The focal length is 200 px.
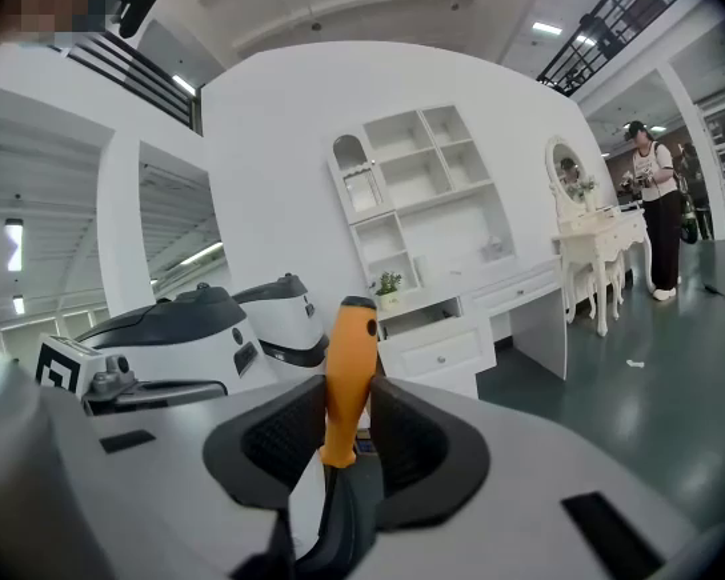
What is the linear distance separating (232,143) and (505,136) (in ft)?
7.964

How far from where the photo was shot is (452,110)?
3.509ft

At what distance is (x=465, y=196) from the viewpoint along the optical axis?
1.325m

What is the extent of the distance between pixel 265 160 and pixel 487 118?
1.913 m

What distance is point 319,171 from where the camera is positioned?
1.387 meters

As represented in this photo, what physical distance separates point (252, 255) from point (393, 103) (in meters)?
1.710

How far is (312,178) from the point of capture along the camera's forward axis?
4.588ft

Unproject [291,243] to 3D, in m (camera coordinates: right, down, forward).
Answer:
(-0.553, -0.363, 1.485)

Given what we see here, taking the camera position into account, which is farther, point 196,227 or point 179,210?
point 196,227

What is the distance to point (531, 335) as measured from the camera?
4.008ft

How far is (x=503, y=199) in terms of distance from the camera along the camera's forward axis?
1.109 m

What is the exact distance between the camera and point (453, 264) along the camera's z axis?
142.1 centimetres

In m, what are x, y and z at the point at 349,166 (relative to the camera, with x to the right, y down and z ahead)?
(-0.073, -0.788, 1.153)

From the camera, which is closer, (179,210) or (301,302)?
(301,302)

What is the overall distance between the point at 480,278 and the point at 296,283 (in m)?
1.020

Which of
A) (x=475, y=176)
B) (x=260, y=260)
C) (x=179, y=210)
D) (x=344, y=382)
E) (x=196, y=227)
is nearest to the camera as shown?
(x=344, y=382)

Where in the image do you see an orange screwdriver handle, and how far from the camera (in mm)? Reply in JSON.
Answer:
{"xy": [345, 368], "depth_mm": 104}

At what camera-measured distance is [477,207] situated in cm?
134.5
